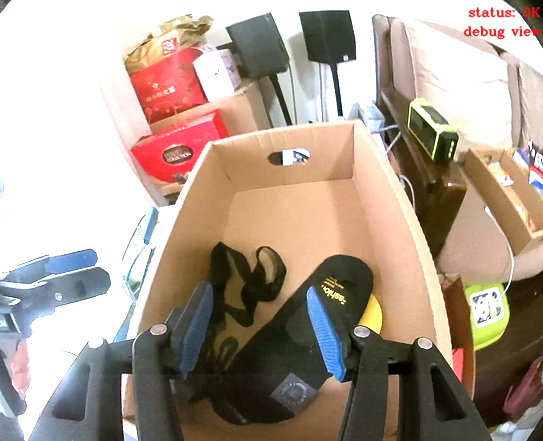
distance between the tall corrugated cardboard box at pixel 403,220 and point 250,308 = 19 centimetres
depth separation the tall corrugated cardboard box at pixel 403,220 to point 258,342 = 5 centimetres
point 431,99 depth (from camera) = 53 centimetres
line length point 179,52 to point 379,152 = 65 centimetres
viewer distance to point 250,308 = 25 centimetres
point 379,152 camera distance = 23 centimetres
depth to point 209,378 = 20 centimetres
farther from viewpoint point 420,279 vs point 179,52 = point 179,52
